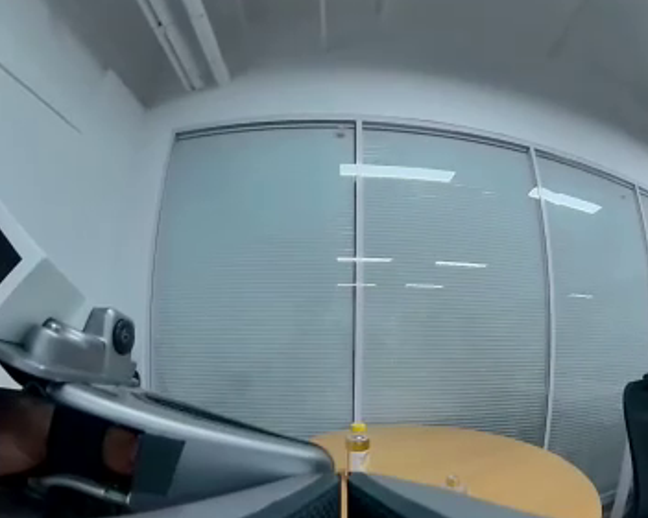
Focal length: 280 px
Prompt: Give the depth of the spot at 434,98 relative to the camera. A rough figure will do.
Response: 167 centimeters

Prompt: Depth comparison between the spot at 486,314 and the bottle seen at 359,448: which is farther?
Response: the spot at 486,314

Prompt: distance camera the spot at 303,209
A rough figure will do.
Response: 146 centimeters

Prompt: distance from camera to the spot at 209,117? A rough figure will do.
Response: 166 centimeters

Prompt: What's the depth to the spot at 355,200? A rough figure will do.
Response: 147 centimeters

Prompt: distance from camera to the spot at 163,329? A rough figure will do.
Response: 131 centimeters

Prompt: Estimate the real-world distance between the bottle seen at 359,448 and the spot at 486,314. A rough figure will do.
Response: 103 centimeters

